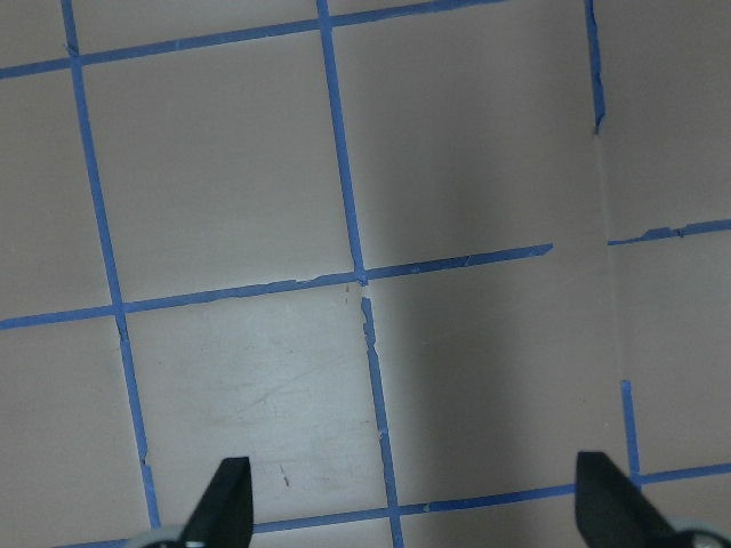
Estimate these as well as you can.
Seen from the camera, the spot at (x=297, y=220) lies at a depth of 0.510 meters.
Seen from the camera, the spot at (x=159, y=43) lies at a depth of 0.500 meters.
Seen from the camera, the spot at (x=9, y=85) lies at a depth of 0.506 meters.
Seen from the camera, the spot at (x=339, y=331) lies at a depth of 0.518 meters.
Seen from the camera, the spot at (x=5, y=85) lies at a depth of 0.506 meters.
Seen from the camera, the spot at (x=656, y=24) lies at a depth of 0.489 meters.
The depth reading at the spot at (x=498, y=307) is 0.513 meters.
